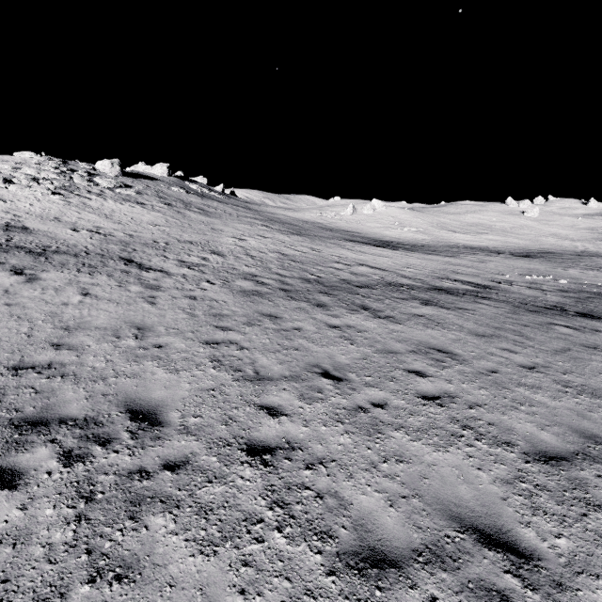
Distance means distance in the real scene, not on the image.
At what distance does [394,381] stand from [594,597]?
172 inches

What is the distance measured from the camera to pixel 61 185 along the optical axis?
99.9 ft

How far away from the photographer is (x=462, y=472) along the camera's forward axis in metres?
5.02

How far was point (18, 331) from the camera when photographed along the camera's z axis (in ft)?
26.8

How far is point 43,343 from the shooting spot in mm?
7707

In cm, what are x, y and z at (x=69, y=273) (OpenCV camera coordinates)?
(-1009, -121, 1309)

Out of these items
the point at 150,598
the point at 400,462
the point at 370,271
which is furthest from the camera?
the point at 370,271

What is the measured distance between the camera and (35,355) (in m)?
7.20

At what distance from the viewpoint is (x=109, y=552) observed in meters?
3.50

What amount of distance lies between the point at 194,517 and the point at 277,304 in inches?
337

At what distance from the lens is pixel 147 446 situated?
16.3 ft

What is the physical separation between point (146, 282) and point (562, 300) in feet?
71.2

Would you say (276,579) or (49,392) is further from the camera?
(49,392)

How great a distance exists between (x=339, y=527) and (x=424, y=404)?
355 cm

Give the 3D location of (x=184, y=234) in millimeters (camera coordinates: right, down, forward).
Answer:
(-9269, -5291, 24016)

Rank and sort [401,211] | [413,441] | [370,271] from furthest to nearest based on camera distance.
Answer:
[401,211], [370,271], [413,441]

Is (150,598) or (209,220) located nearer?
(150,598)

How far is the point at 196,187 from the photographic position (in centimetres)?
5750

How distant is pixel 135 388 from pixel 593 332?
53.8ft

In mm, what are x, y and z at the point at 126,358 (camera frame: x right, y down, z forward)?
(-4291, 1423, 7402)

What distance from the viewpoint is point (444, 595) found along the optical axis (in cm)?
338

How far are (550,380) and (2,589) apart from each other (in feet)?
36.5
